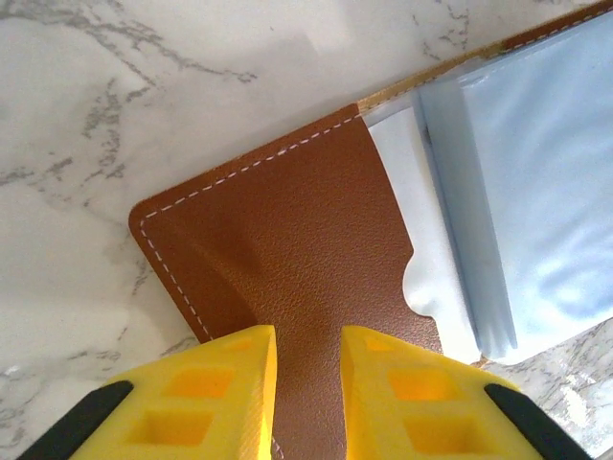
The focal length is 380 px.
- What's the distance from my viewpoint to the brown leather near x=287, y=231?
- 86 mm
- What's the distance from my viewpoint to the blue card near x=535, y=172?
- 100 mm
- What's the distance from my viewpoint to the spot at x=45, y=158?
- 69 mm
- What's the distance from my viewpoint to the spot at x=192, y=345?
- 90 mm
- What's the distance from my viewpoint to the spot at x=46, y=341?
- 77 mm
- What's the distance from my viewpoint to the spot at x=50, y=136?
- 69 mm
